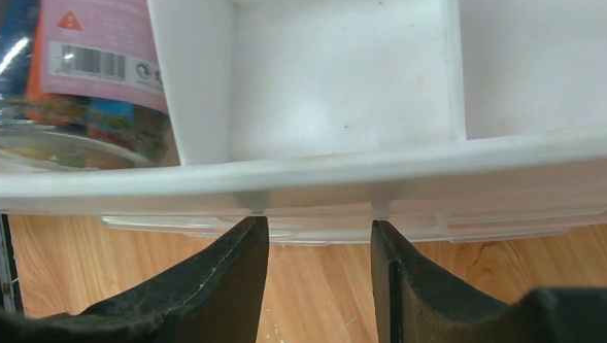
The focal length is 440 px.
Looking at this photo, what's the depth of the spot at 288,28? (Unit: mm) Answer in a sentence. The range from the camera to the spot at 288,28 is 123 mm.
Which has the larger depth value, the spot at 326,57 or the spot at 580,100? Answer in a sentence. Between the spot at 326,57 and the spot at 580,100, the greater distance from the camera belongs to the spot at 326,57.
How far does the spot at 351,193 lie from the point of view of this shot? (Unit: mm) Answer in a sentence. From the lens, the spot at 351,193 is about 100 mm away.
